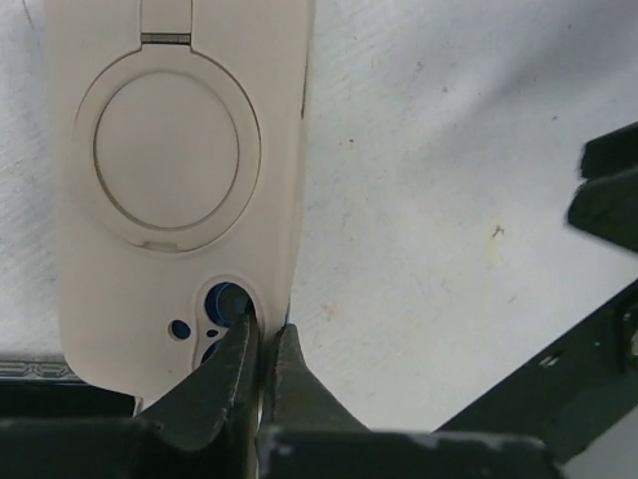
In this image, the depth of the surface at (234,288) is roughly 14.9 cm.
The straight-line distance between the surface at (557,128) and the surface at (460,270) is 8.4 cm.
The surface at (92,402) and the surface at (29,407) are 2.2 cm apart.
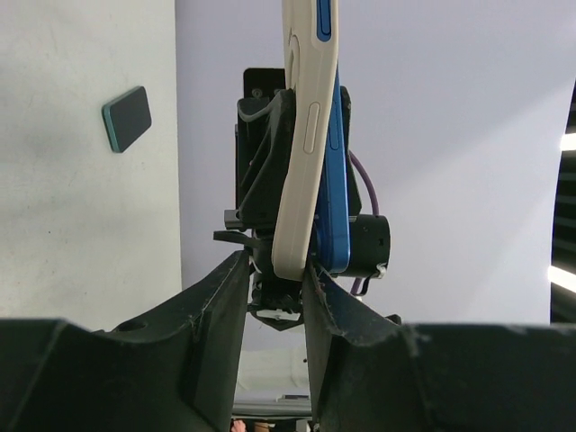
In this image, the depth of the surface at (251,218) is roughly 19.6 cm.
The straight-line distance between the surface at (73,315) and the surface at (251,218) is 35.9 cm.
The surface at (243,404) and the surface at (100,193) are 66.1 cm apart.
